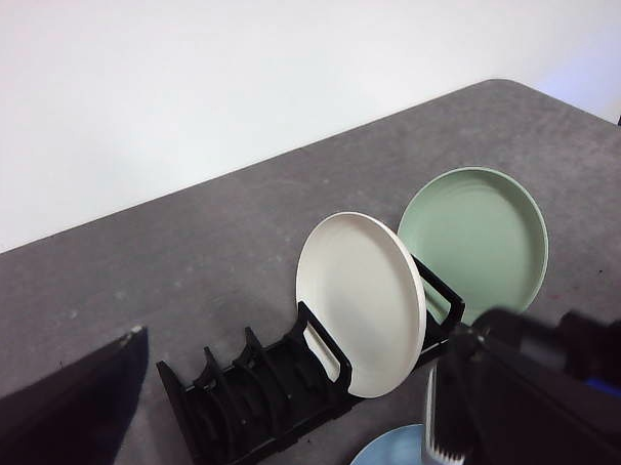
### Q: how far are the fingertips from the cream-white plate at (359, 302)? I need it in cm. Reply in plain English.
Measured from the fingertips, the cream-white plate at (359, 302) is 40.1cm away.

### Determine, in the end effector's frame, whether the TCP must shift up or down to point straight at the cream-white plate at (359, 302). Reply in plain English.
In the end effector's frame, pointing straight at the cream-white plate at (359, 302) requires the gripper to move down.

